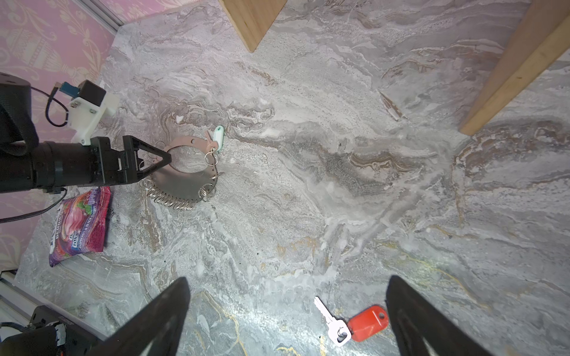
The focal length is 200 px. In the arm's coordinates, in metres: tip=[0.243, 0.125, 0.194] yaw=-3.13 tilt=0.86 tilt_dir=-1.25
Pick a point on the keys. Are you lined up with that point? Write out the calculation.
Keys: at (367, 324)
Going straight down, the gripper lands at: (331, 262)
Error right in the image ≈ 0.035 m
Error up in the image ≈ -0.060 m
Image right, in the arm's axes = (cos(yaw), sin(yaw)) = (cos(-3.13), sin(-3.13)) = (-1.000, -0.012)
Image up, in the arm's axes = (-sin(yaw), cos(yaw)) = (0.012, -1.000)
Move = error right · image right + error up · image up = 0.035 · (-1.000, -0.012) + (-0.060) · (0.012, -1.000) = (-0.036, 0.060) m
Goal = tip + move = (0.243, 0.125) + (-0.036, 0.060) = (0.207, 0.185) m
Length of the move = √((-0.036)² + 0.060²) = 0.070 m
Lined up (within 0.02 m)? 0.070 ≥ 0.02, so no
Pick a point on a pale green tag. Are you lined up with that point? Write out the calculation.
Pale green tag: at (218, 137)
Going straight down, the gripper lands at: (331, 262)
Error right in the image ≈ -0.194 m
Error up in the image ≈ 0.202 m
Image right, in the arm's axes = (cos(yaw), sin(yaw)) = (cos(-3.13), sin(-3.13)) = (-1.000, -0.012)
Image up, in the arm's axes = (-sin(yaw), cos(yaw)) = (0.012, -1.000)
Move = error right · image right + error up · image up = -0.194 · (-1.000, -0.012) + 0.202 · (0.012, -1.000) = (0.196, -0.200) m
Goal = tip + move = (0.243, 0.125) + (0.196, -0.200) = (0.439, -0.075) m
Length of the move = √(0.196² + (-0.200)²) = 0.280 m
Lined up (within 0.02 m)? 0.280 ≥ 0.02, so no
